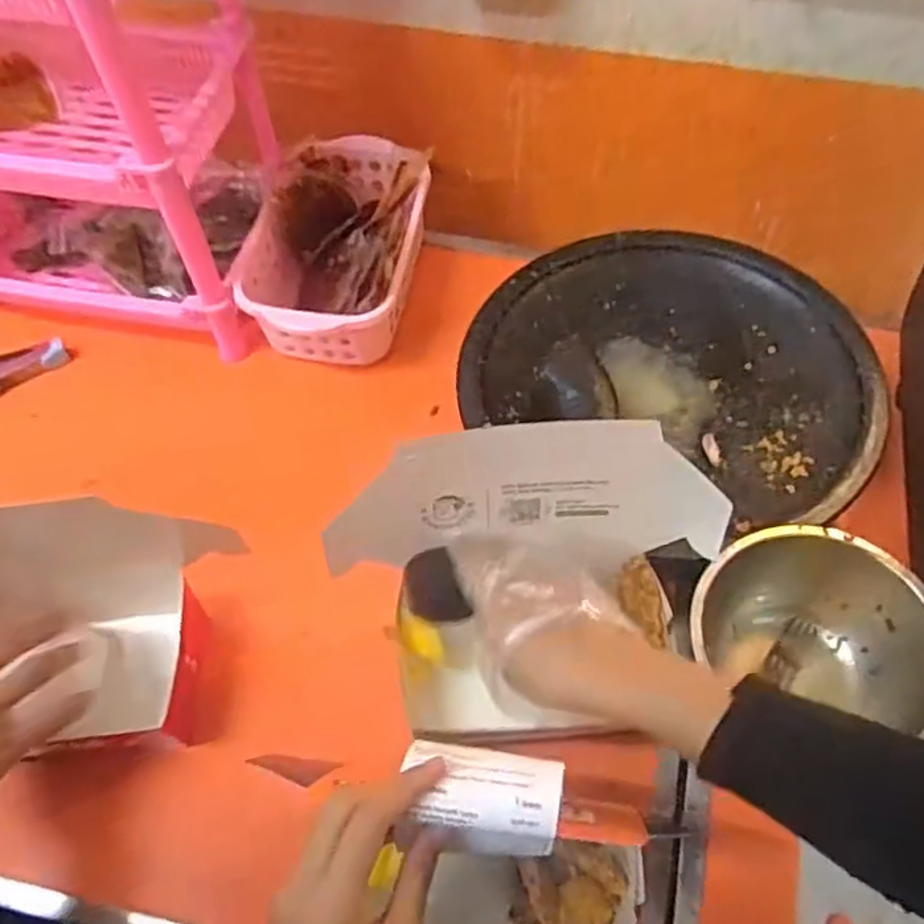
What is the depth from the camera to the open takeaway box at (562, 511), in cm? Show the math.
Edge pixels: (322, 542), (724, 542)
True size across the line of sight ≈ 27.4 cm
Size in pixels = 724 - 322 = 402 px
Focal length ≈ 760 px
Distance from the camera = focal length · true size / size in pixels = 760 · 27.4 / 402 = 51.8 cm
